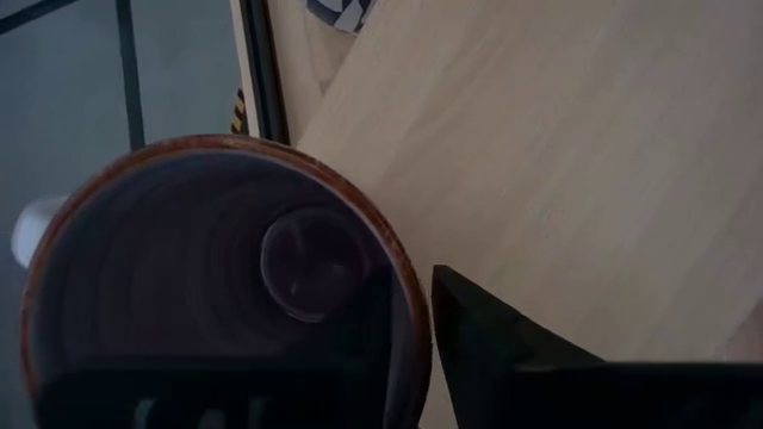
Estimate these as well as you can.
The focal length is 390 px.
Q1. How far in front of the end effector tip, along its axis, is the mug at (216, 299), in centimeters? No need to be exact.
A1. 3 centimeters

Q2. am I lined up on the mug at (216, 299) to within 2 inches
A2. no

